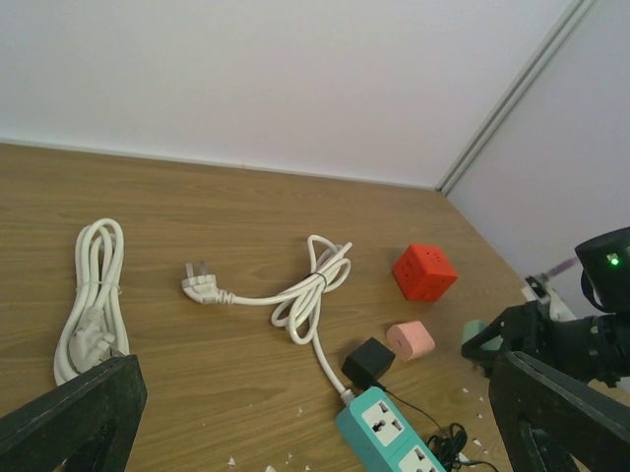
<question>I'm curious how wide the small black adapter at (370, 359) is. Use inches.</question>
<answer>1.4 in</answer>
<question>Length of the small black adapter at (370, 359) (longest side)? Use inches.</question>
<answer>2.1 in</answer>
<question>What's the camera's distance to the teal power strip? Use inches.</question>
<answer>13.6 in</answer>
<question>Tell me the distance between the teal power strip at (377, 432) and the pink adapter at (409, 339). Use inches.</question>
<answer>5.4 in</answer>
